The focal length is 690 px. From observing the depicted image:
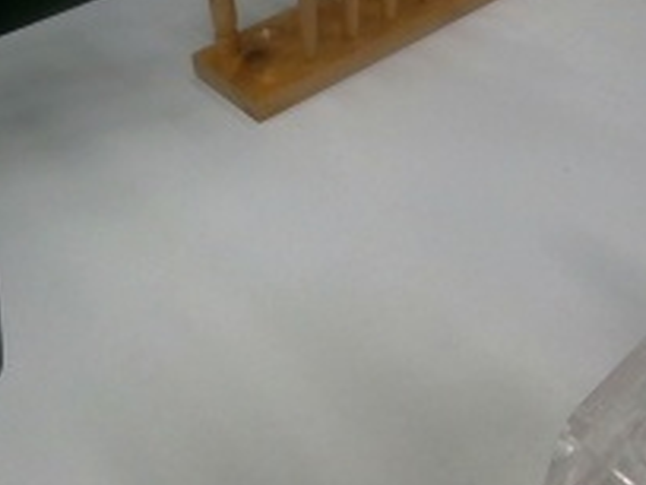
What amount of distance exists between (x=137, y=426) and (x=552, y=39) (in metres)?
0.32

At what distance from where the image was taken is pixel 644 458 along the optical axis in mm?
160

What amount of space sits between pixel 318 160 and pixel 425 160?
0.05 metres

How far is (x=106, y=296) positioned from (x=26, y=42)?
0.25 meters

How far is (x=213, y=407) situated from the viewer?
25.1 centimetres

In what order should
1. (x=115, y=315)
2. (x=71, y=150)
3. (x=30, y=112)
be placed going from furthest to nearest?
(x=30, y=112)
(x=71, y=150)
(x=115, y=315)

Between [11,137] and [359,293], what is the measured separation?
0.736ft

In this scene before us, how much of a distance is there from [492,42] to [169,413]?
0.29 metres

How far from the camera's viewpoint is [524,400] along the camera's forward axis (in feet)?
0.82

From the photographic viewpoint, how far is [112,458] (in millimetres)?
238

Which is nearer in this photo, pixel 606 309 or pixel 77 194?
pixel 606 309

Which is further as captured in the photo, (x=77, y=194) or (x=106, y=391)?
(x=77, y=194)

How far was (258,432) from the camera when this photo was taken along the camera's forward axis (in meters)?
0.24

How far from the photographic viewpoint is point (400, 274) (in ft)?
0.95

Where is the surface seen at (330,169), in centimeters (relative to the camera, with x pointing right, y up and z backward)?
(0.3, 3.6, -33.9)

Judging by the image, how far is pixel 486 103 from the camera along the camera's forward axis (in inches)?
14.52

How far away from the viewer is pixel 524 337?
26.6 centimetres

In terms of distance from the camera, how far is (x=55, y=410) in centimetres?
25.2

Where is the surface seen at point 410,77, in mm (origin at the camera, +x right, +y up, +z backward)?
(48, 93, -389)

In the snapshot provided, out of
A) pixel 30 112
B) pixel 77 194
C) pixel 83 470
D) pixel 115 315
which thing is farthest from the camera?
pixel 30 112

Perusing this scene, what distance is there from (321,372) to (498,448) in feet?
0.22

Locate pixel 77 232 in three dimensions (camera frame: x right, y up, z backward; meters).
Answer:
(-0.116, 0.004, -0.317)

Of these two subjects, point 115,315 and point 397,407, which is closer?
point 397,407
